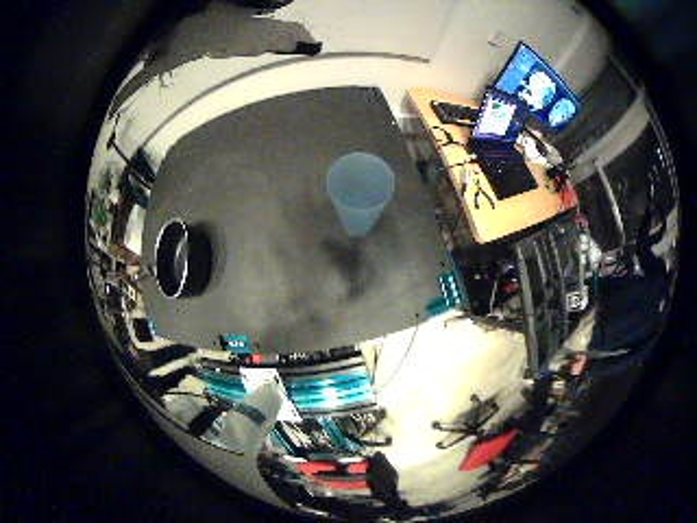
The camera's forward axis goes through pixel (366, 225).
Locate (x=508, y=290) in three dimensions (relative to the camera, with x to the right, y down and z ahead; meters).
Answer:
(0.971, 0.521, 0.938)

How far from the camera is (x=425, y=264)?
1.188 ft

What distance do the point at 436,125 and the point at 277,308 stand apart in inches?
29.54

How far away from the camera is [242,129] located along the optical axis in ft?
1.526

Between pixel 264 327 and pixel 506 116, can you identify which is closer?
pixel 264 327

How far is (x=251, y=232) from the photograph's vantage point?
1.125 ft

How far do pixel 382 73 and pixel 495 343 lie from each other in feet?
6.552

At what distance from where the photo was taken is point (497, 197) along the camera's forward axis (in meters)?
0.472

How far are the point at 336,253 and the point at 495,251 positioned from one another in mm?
804

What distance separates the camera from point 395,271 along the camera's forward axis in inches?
13.74

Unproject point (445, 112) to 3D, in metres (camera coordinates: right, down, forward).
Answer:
(0.286, -0.440, 0.574)

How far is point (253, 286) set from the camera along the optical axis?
0.300 metres

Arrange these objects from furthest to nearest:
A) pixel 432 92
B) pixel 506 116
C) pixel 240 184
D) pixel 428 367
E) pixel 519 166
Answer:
1. pixel 428 367
2. pixel 432 92
3. pixel 519 166
4. pixel 506 116
5. pixel 240 184

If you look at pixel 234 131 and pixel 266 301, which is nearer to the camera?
pixel 266 301

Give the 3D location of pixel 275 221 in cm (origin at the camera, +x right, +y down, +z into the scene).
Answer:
(-23.9, 0.4, 36.0)

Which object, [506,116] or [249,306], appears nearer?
[249,306]

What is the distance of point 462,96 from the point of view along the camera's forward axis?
71.6 centimetres

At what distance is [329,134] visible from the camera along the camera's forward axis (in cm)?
47.0

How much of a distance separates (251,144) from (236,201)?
21.6cm

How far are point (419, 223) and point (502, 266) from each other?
1.077 metres

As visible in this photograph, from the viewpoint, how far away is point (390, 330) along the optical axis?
30.4 centimetres

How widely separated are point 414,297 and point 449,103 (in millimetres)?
781

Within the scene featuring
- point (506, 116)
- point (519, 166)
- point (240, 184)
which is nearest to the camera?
point (240, 184)
